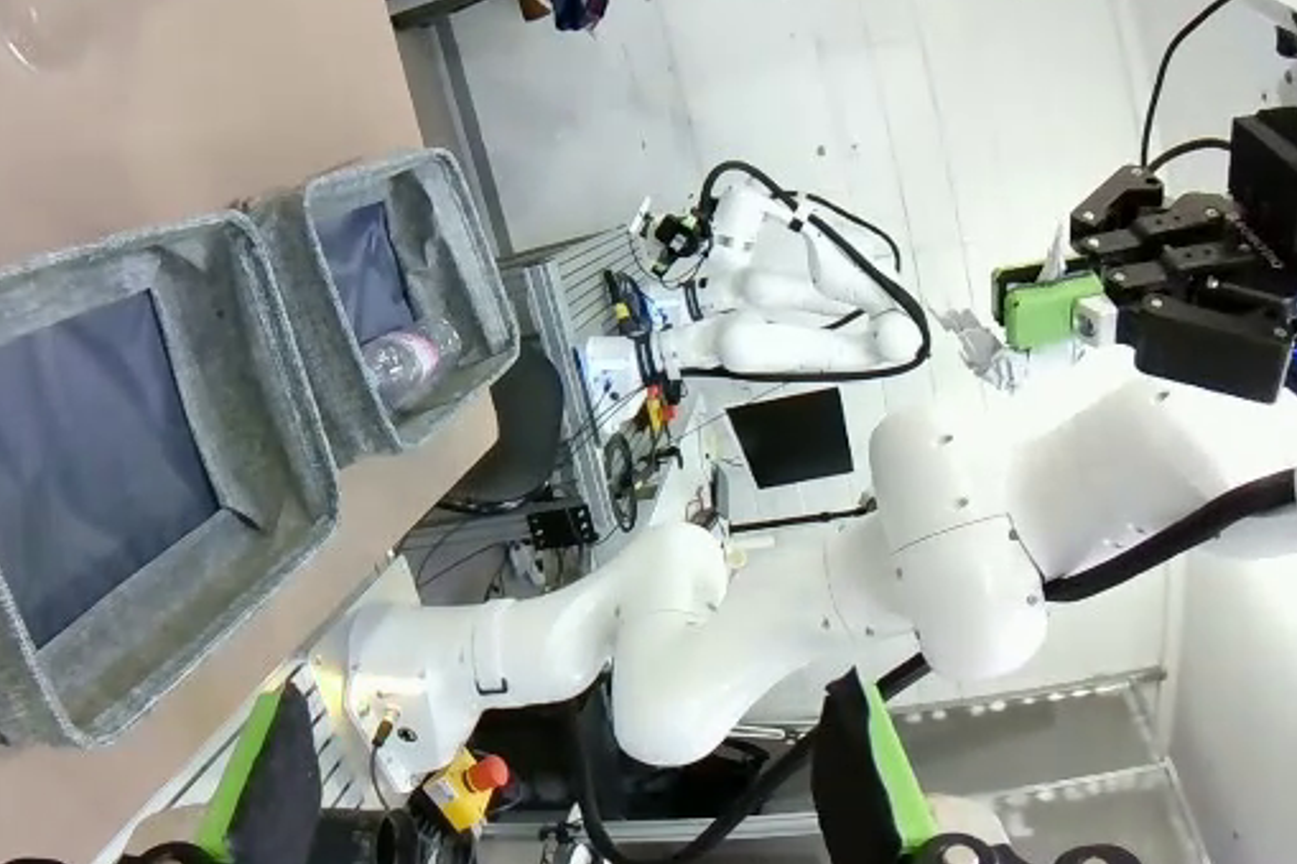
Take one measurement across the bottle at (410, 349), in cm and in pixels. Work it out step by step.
Physical size: about 5.8 cm
Edge pixels: (400, 329), (430, 388)
Size in pixels = sqrt((430 - 400)^2 + (388 - 329)^2) = 66 px
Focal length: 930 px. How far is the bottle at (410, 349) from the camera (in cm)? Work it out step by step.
Depth = focal length * physical size / size in pixels = 930 * 5.8 / 66 = 81.7 cm
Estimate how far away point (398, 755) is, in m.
0.970
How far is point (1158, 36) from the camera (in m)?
2.419
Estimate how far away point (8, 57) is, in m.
0.459
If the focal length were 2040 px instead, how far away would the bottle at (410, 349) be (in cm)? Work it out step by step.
Depth = focal length * physical size / size in pixels = 2040 * 5.8 / 66 = 179.3 cm
